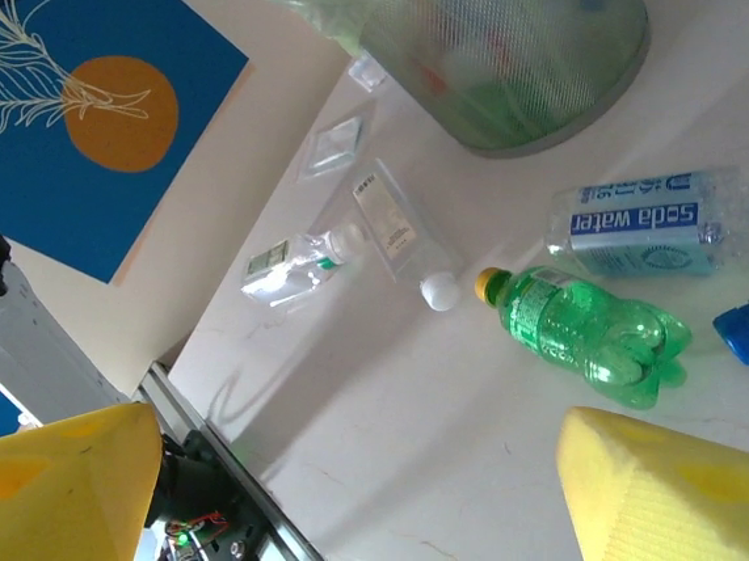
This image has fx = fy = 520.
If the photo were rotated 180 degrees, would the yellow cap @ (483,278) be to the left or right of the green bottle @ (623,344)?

Right.

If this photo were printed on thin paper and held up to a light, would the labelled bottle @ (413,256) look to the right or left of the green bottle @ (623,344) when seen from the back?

Right.

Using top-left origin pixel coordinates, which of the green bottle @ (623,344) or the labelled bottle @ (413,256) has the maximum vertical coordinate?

The green bottle.

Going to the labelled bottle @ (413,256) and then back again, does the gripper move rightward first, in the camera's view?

Yes.

